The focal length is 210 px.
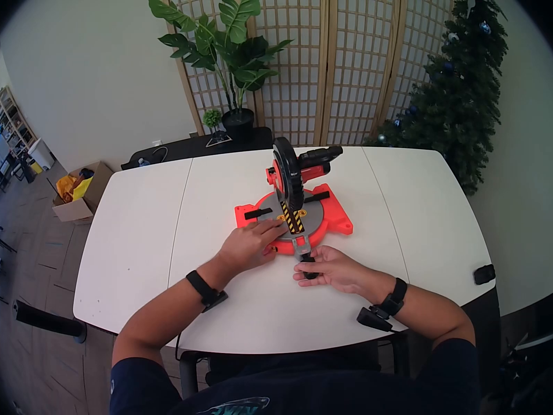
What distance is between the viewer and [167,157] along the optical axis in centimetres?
116.0

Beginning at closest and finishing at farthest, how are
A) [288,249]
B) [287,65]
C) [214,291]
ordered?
[214,291] < [288,249] < [287,65]

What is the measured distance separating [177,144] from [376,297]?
4.494 ft

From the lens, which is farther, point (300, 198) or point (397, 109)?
point (397, 109)

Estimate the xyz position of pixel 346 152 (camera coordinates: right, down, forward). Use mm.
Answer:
(236, -185, 667)

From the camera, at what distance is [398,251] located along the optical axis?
1.559 feet

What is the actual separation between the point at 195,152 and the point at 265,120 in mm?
472

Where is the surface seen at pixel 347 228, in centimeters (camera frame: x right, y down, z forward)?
(16.1, 4.8, 46.1)

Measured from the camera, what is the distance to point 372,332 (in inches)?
14.33

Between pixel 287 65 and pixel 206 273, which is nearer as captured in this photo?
pixel 206 273

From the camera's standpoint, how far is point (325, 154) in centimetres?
33.3

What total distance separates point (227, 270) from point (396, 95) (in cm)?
140.7

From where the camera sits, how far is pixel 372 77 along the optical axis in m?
0.998

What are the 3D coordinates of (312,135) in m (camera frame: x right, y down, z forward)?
(0.242, -0.476, 1.342)

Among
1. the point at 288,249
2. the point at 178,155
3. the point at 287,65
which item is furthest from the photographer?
the point at 178,155

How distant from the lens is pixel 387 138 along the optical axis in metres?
1.086

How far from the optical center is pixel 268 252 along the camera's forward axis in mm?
447

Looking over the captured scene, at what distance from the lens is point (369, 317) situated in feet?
1.050

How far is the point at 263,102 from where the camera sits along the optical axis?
1.148 meters

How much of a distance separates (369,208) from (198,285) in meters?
0.468

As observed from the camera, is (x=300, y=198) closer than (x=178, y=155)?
Yes

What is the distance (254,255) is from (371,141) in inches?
44.95

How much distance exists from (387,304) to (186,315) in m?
0.354
